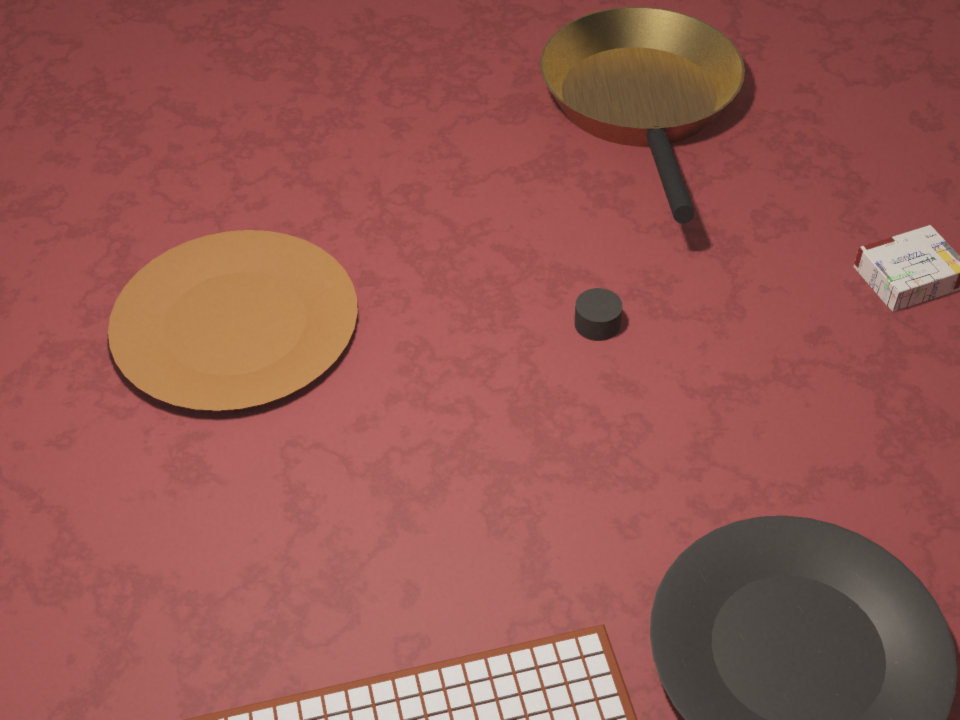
Estimate how far from the lens the box at (910, 267) is. Answer: 1.3 m.
What distance is the plate at (232, 320) from the camera at? Answer: 1.3 m.
Taking depth into account, what's the distance between the pan at (643, 82) and the box at (910, 267)? Answer: 0.4 m.
Estimate how far from the lens point (190, 329) is. Answer: 1.3 m.
Point (70, 212) and point (436, 683): which of them is farther from the lens? Answer: Point (70, 212).
Checking: how far is point (15, 180) from point (436, 683)? Answer: 0.8 m.
Say the depth of point (15, 180). Answer: 1.5 m.
Estimate the true distance between point (828, 645) and the plate at (232, 320). Answer: 0.7 m.
